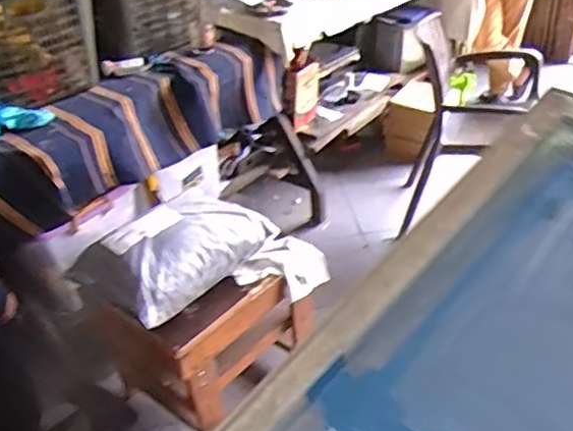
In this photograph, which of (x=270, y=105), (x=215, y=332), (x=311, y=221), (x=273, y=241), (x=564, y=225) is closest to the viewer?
(x=564, y=225)

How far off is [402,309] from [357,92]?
2.30 metres

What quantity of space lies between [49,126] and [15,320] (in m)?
0.52

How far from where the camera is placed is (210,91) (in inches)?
70.27

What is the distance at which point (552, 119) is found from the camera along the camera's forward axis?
2.239 ft

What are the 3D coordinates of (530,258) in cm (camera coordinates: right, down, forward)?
(24.2, 4.3, 58.7)

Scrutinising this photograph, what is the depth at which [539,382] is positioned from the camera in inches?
20.27

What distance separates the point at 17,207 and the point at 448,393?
1.26 meters

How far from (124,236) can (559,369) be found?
1.15m

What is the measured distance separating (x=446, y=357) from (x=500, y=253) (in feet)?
0.41

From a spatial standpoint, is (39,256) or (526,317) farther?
(39,256)

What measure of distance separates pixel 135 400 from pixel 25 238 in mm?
600

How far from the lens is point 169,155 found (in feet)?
5.89

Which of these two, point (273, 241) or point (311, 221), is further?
point (311, 221)

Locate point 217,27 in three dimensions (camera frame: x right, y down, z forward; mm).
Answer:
(-208, -566, 1832)

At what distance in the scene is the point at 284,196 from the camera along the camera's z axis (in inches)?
106.62

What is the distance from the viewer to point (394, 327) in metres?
0.57

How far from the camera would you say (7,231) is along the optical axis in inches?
59.49

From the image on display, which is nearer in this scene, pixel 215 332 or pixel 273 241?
pixel 215 332

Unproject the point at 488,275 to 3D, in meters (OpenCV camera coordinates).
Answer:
(0.198, 0.059, 0.583)

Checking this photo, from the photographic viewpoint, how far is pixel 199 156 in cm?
204.9

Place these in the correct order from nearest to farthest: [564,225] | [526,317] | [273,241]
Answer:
[526,317] < [564,225] < [273,241]

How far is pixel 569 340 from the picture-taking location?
52.8 cm
